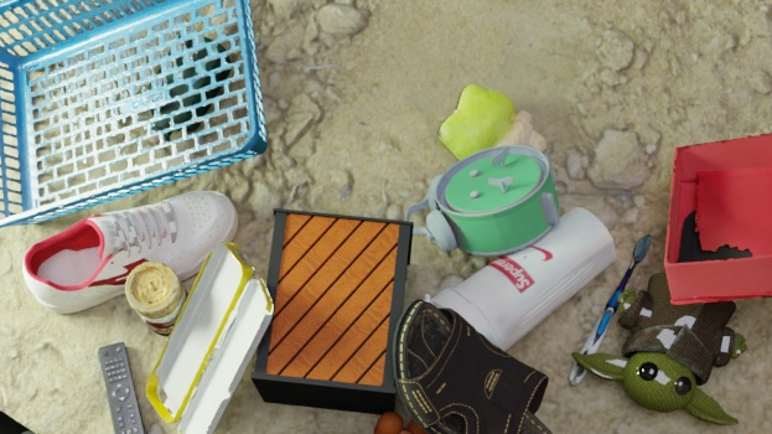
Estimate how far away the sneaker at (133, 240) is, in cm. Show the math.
Edges: (26, 281), (237, 216)
Physical span parallel to the image plane: about 23.6 cm
Span in pixels = sqrt((237 - 26)^2 + (281 - 216)^2) = 221 px
Focal length: about 1140 px
Distance = focal length * physical span / span in pixels = 1140 * 23.6 / 221 = 121.7 cm
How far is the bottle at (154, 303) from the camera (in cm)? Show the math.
Edges: (157, 261), (158, 334)
Physical span parallel to the image plane: about 7.6 cm
Span in pixels = sqrt((158 - 157)^2 + (334 - 261)^2) = 73 px
Distance = focal length * physical span / span in pixels = 1140 * 7.6 / 73 = 118.7 cm
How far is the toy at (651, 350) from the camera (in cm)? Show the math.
Edges: (573, 354), (736, 421)
Physical span parallel to the image plane: about 18.4 cm
Span in pixels = sqrt((736 - 573)^2 + (421 - 354)^2) = 176 px
Distance = focal length * physical span / span in pixels = 1140 * 18.4 / 176 = 119.2 cm
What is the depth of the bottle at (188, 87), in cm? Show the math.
Edges: (214, 34), (166, 141)
Physical span parallel to the image plane: about 13.2 cm
Span in pixels = sqrt((214 - 166)^2 + (141 - 34)^2) = 117 px
Distance = focal length * physical span / span in pixels = 1140 * 13.2 / 117 = 128.6 cm
